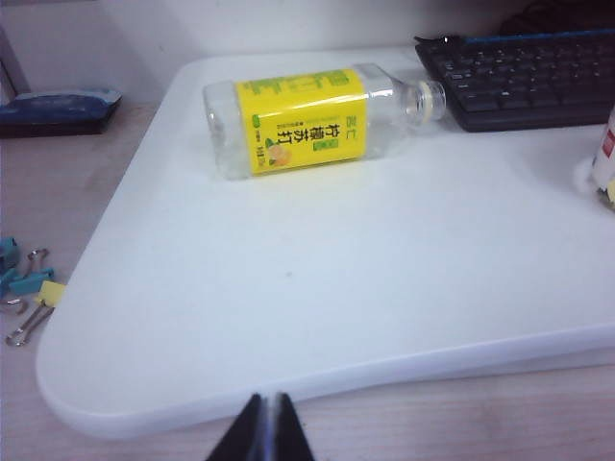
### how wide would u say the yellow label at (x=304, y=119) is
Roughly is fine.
3 in

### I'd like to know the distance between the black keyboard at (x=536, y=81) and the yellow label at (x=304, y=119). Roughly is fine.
8 in

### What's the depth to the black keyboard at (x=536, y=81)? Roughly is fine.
15 in

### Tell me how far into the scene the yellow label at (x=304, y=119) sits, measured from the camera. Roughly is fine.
11 in

